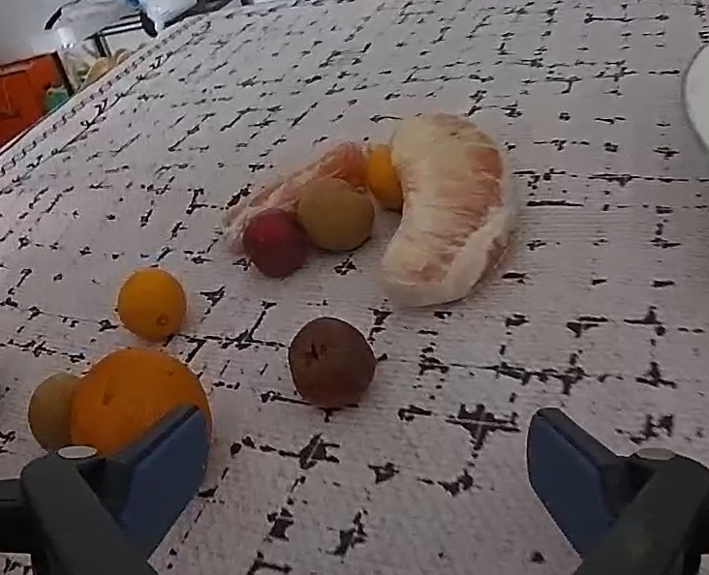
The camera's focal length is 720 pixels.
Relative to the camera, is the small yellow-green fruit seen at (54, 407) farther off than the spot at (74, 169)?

no

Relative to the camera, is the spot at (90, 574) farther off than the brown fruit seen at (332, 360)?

no

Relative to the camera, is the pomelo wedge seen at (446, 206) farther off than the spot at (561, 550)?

yes

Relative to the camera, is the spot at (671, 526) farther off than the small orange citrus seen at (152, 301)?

no

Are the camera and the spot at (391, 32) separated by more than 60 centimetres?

no

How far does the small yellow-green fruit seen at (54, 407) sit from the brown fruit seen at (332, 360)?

roughly 85 millimetres

